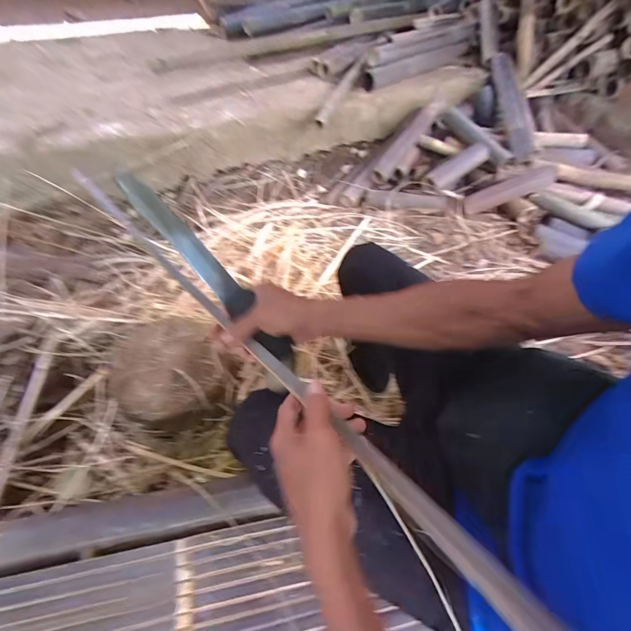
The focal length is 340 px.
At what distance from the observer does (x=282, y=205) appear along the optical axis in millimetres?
1315

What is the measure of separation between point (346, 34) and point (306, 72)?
390mm

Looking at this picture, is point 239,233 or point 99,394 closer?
point 99,394

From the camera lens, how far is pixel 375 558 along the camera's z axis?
38.3 cm

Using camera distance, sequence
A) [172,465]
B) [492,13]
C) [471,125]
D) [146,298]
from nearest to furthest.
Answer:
1. [172,465]
2. [146,298]
3. [471,125]
4. [492,13]

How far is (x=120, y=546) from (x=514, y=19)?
262.1 cm

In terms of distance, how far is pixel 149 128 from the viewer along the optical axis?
1247mm

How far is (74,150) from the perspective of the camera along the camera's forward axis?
116.9cm

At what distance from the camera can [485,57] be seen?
1676 mm

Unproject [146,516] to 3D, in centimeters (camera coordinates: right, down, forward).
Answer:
(-23.5, 27.9, 47.1)

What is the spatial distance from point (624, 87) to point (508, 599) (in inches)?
83.26

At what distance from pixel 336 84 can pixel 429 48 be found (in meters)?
0.589

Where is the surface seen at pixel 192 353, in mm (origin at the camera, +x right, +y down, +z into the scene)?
(-282, 88, 777)

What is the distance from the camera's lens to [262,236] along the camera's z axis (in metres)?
1.144

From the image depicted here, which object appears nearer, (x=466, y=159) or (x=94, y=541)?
(x=94, y=541)

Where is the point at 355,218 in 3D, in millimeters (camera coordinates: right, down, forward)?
(162, -393, 1367)

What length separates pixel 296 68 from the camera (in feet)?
5.084

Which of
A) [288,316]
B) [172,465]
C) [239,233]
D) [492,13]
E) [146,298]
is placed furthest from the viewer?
[492,13]

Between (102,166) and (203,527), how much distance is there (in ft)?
4.203

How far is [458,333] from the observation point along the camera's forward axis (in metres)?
0.409

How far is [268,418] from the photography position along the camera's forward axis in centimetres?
47.4

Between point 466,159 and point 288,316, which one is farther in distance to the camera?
point 466,159

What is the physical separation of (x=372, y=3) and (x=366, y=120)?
910 mm
